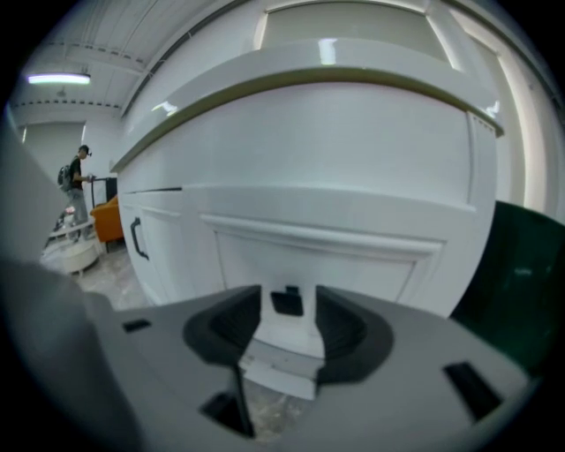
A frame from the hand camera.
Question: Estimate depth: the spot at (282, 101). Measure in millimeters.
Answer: 87 mm.

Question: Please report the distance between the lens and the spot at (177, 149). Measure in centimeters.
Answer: 14.0 cm.

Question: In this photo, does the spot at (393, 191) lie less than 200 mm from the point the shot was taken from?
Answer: Yes.

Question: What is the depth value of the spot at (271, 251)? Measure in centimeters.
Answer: 11.9 cm.

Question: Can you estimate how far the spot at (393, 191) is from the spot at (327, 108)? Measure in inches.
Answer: 3.1 in.

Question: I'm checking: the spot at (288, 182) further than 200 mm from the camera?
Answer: No.

